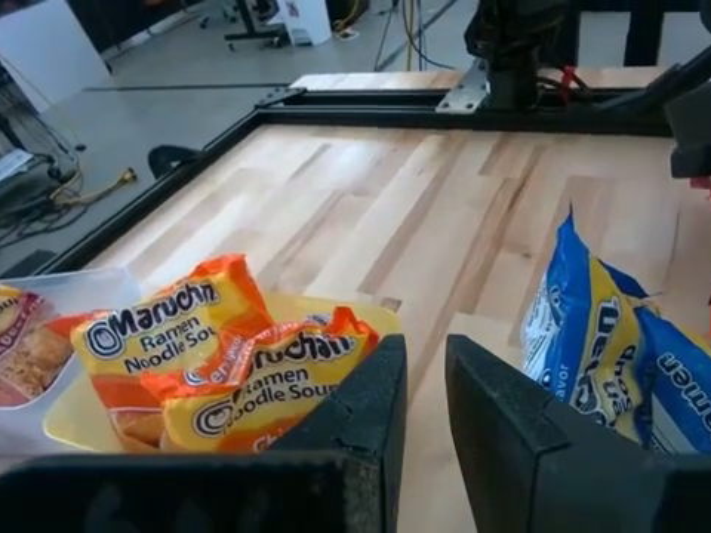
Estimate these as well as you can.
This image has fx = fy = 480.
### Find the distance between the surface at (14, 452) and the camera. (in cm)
About 34.1 cm.

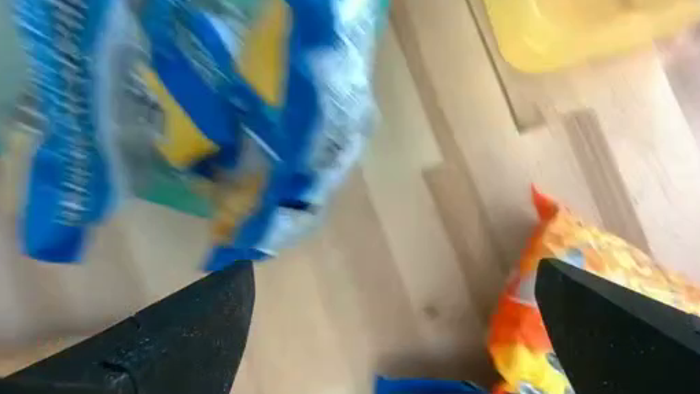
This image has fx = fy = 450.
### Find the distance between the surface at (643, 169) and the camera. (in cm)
About 23.5 cm.

